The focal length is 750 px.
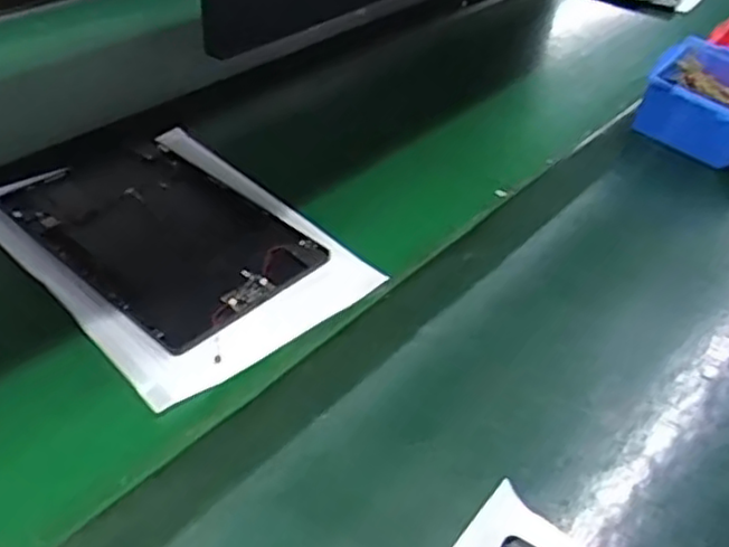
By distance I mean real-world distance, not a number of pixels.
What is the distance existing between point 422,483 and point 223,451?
12.1 cm

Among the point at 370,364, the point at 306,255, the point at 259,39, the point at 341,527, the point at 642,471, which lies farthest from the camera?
the point at 259,39

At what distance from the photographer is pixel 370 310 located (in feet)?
1.828

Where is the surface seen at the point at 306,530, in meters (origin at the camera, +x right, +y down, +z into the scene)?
(-0.032, 0.143, 0.419)

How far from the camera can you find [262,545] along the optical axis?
409mm

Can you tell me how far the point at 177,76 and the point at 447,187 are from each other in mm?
371

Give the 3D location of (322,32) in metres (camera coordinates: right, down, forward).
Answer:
(-0.048, -0.274, 0.843)

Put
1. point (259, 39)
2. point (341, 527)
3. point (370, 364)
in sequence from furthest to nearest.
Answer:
point (259, 39), point (370, 364), point (341, 527)

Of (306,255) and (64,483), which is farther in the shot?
(306,255)

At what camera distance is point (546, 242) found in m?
0.625

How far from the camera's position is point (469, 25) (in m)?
1.018

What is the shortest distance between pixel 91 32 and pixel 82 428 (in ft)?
1.992

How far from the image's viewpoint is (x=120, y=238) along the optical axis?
59.8 cm

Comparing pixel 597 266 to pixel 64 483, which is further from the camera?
pixel 597 266

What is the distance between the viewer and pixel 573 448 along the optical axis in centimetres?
47.7

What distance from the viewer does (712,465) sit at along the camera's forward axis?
469 mm

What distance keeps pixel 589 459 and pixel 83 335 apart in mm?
344

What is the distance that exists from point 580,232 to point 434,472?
279 mm

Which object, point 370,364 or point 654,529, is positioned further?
point 370,364

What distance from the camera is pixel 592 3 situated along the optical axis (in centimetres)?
96.3

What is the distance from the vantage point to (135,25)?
886 millimetres

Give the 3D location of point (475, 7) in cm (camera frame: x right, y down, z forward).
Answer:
(14.9, -35.9, 100.4)

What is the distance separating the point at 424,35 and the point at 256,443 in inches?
28.32
